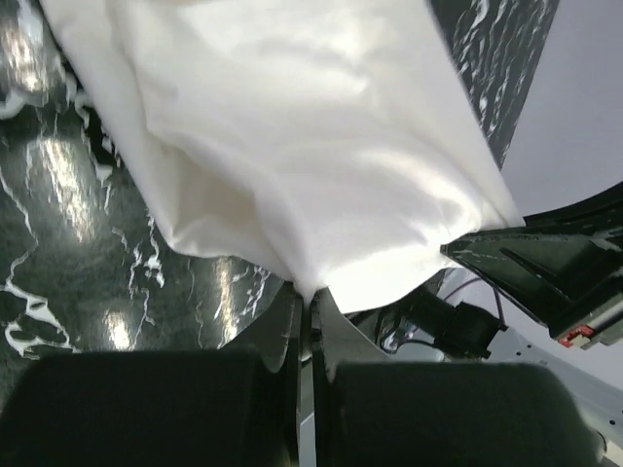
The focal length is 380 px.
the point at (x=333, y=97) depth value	0.231 m
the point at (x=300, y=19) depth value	0.201 m
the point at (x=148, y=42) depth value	0.168 m
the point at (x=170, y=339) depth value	0.292 m
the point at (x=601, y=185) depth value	0.638 m
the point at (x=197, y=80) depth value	0.183 m
